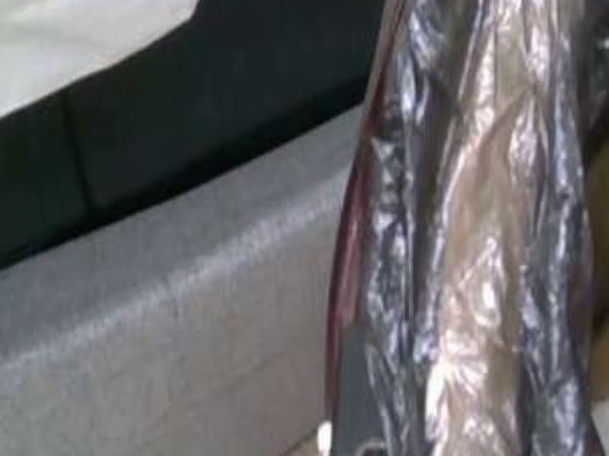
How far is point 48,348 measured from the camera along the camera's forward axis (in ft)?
1.11

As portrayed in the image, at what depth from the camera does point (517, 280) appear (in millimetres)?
101

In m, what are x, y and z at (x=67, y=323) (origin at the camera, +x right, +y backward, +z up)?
(-0.118, -0.343, -0.037)

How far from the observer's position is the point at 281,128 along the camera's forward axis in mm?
389

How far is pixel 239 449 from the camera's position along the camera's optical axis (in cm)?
46.0

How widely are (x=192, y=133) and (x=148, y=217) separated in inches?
1.68

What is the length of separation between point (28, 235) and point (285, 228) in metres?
0.13

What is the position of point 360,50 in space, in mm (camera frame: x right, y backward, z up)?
(33, -384, 77)

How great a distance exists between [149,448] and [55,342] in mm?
92

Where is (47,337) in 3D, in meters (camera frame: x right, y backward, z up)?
(-0.127, -0.341, -0.042)

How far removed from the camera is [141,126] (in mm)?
348

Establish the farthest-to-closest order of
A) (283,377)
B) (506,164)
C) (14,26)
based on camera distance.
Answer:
1. (283,377)
2. (14,26)
3. (506,164)

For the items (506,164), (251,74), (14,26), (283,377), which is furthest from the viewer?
(283,377)

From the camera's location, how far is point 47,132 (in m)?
0.33

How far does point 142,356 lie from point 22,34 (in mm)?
155

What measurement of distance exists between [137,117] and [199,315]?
0.283ft

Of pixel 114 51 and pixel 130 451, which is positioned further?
pixel 130 451

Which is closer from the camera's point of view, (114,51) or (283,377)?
(114,51)

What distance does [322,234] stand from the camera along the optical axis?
0.39 metres

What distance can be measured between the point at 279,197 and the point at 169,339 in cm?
8.5

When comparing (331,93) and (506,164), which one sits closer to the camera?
(506,164)

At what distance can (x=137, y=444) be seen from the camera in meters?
0.40

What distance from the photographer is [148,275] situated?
0.36 metres
